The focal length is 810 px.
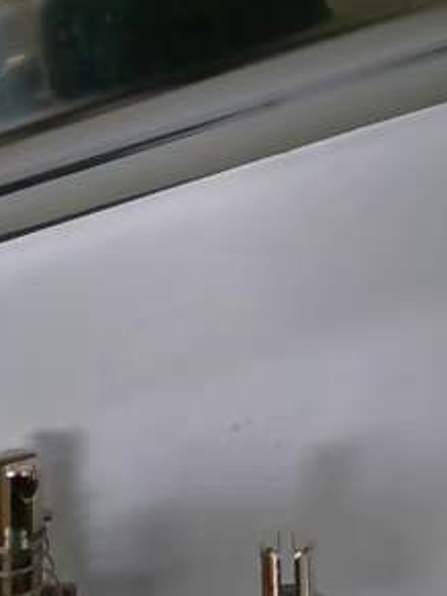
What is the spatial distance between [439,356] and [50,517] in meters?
0.054

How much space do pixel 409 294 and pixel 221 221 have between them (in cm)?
2.5

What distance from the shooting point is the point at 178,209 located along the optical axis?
9.5cm

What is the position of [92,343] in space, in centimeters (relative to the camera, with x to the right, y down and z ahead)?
(-1.6, 0.6, 9.9)

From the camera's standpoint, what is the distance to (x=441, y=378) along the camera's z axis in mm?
103

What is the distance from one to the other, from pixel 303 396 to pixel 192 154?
0.034 m

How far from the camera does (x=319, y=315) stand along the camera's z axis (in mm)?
100

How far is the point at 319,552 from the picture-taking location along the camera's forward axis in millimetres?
110

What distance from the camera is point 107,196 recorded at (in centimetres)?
9.4

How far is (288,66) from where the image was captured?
0.209 ft

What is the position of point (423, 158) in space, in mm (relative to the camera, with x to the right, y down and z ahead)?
(24, -17, 94)

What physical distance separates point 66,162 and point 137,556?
0.196ft

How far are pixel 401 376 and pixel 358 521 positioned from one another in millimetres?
22

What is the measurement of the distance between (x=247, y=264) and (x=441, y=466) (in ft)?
0.129

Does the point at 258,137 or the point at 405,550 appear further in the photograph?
the point at 405,550

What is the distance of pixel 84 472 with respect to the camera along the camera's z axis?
0.105 metres

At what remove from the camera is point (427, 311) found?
0.328 feet

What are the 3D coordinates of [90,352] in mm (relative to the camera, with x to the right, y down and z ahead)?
(-16, 7, 100)

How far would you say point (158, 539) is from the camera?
4.26 inches
